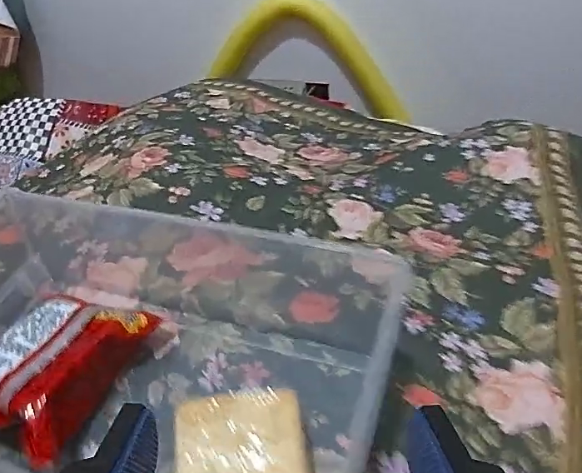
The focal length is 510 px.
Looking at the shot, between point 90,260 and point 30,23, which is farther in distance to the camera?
point 30,23

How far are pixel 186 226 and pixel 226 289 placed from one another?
4.8 centimetres

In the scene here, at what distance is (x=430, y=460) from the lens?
94mm

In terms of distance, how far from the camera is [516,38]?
3.873 ft

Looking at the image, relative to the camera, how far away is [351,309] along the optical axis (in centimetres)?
26.6

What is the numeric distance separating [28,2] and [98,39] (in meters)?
0.31

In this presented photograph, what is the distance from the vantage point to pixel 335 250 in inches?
9.53

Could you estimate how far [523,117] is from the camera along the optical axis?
1.30 m

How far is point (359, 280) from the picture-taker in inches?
9.83

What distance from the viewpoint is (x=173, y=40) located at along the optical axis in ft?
4.69

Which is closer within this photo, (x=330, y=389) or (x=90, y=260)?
(x=330, y=389)

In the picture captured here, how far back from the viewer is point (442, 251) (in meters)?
0.38

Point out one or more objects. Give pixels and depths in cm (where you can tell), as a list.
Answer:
- clear plastic bin (378,356)
- red snack packet (62,365): 23.6 cm

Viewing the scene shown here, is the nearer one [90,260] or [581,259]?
[90,260]

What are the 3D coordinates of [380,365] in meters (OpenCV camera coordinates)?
(0.035, 0.050, 0.193)

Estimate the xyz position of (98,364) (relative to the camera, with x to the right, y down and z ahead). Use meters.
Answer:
(-0.100, 0.065, 0.249)

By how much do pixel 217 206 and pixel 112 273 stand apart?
111 mm

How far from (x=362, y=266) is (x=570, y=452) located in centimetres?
14.7
